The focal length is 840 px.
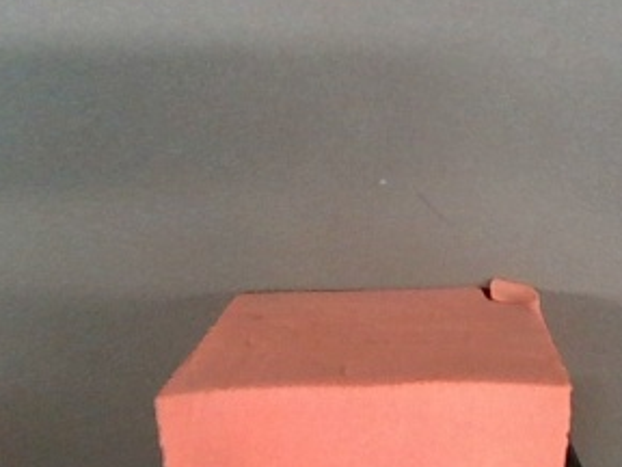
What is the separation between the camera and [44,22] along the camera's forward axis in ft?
0.578

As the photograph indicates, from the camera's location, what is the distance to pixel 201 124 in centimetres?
17.6

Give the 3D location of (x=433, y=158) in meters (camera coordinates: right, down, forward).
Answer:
(0.025, -0.015, 0.169)

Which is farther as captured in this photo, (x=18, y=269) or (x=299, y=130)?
(x=18, y=269)

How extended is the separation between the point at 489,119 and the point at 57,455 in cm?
12.5

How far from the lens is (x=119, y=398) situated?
19.9cm

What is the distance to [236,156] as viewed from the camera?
17.6 cm

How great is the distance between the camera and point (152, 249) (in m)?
0.186

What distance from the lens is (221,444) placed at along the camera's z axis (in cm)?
12.7

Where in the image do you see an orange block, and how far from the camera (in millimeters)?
(363, 418), 123 millimeters

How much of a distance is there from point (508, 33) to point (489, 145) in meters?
0.023

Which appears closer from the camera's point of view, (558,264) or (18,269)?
(558,264)

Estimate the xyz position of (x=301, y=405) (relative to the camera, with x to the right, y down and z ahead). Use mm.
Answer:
(-1, 24, 123)

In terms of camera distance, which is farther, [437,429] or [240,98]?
[240,98]

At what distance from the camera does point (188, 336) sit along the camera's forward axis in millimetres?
191

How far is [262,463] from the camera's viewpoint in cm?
12.6

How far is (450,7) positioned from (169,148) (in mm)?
65
